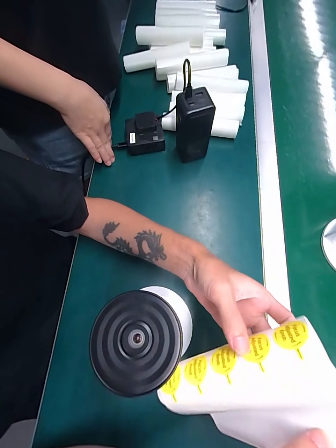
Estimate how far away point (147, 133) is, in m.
0.443
